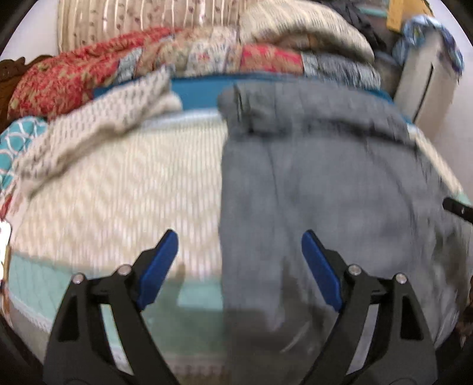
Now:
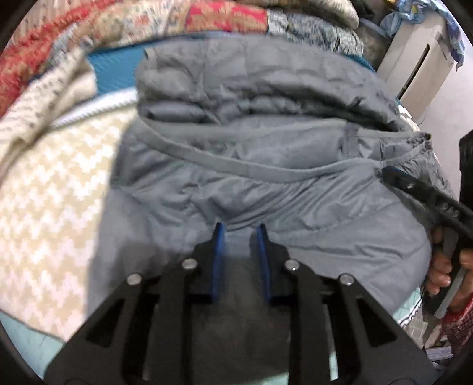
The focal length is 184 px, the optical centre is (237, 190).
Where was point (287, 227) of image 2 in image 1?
[338, 191]
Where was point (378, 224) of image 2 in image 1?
[392, 194]
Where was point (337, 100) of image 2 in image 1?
[361, 127]
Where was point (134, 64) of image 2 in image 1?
[207, 95]
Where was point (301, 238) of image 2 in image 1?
[347, 196]
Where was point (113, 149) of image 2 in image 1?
[211, 150]
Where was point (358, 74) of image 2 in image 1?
[376, 107]
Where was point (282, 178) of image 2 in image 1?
[333, 165]
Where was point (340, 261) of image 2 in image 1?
[371, 208]
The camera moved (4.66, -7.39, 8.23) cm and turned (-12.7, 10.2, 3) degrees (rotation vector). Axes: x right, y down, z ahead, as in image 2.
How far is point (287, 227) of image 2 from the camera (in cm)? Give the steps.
In image 1: (338, 191)
Lens distortion: too large to triangulate
Estimated depth ≈ 12.2 cm
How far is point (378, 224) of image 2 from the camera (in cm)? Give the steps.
In image 1: (392, 194)
Lens distortion: too large to triangulate
Estimated depth ≈ 11.9 cm
